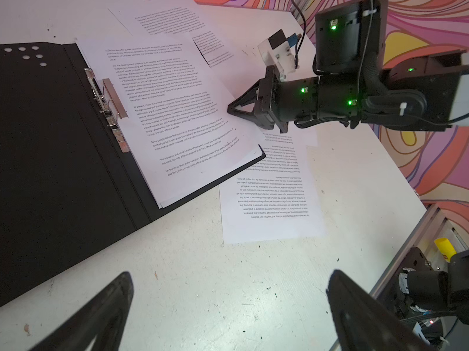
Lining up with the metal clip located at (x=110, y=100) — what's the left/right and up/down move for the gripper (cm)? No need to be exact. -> Shift 18 centimetres to the left and 4 centimetres up.
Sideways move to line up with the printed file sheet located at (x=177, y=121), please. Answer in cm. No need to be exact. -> From here, 8 centimetres to the left.
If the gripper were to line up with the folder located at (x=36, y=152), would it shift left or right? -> Should be left.
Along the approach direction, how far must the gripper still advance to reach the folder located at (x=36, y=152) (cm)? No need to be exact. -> 17 centimetres ahead.
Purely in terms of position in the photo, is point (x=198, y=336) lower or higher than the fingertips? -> In the photo, point (x=198, y=336) appears lower than the fingertips.
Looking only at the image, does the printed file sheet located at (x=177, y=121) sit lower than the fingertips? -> No.
